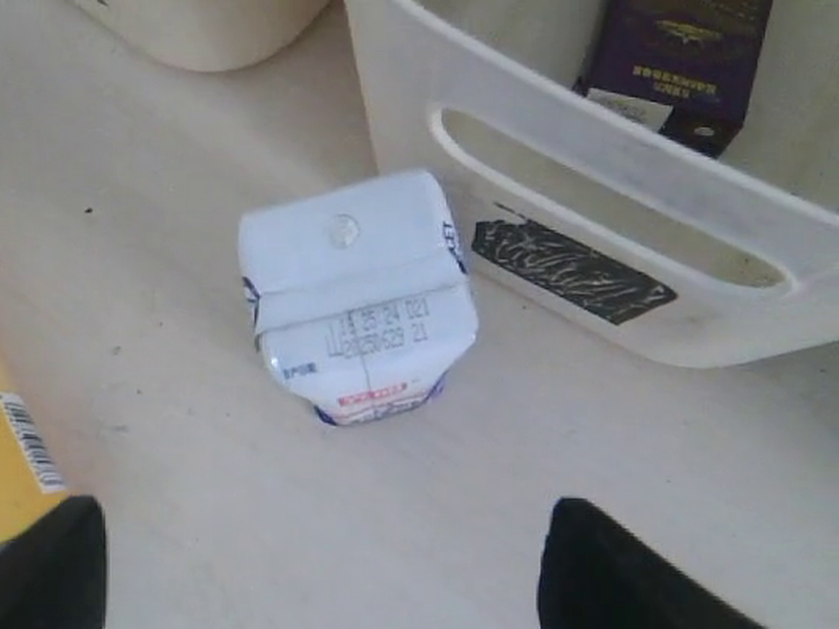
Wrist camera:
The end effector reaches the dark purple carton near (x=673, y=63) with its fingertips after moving 0.109 m right, 0.069 m up and 0.158 m forward.
